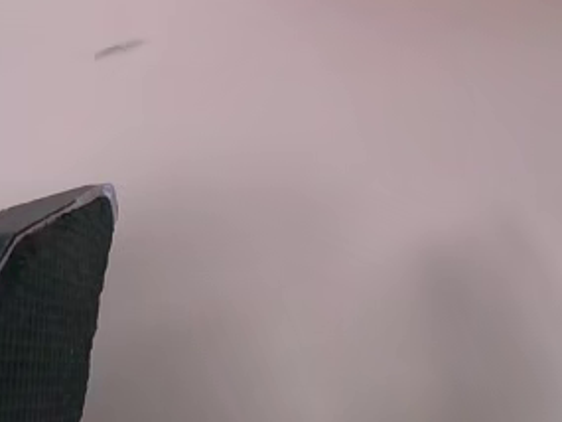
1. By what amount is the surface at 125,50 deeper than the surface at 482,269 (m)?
0.059 metres.
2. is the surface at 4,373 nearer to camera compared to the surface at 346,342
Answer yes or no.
Yes
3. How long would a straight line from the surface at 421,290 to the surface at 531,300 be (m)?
Roughly 0.021 metres.
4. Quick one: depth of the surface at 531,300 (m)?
Approximately 0.144 metres.
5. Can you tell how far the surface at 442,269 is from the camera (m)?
Its depth is about 0.153 metres.
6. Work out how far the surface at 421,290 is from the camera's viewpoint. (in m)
Looks like 0.152 metres.
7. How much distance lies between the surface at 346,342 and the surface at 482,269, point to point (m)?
Roughly 0.030 metres in a straight line.
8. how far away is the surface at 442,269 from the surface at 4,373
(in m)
Estimated: 0.100 metres.
